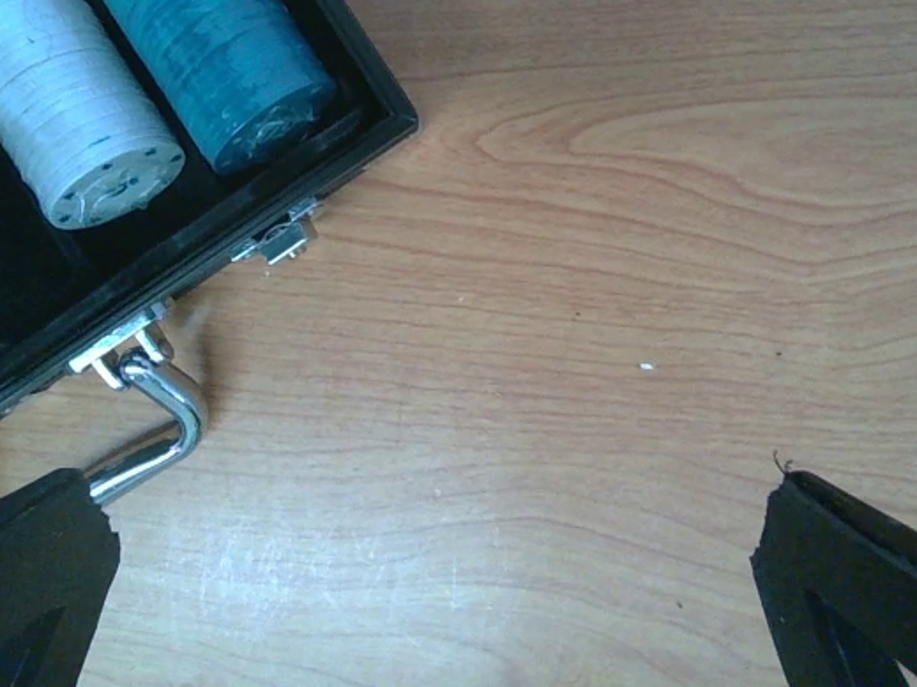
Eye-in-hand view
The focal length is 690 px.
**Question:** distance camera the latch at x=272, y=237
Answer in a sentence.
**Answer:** Its depth is about 17.4 cm.

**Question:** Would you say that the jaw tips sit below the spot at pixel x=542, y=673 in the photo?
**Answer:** No.

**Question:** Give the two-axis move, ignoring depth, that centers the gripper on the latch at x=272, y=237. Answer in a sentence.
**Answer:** Correction is 4.0 cm left and 0.2 cm up.

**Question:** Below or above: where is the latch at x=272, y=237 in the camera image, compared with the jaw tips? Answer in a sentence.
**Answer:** The latch at x=272, y=237 appears above the jaw tips in the camera image.

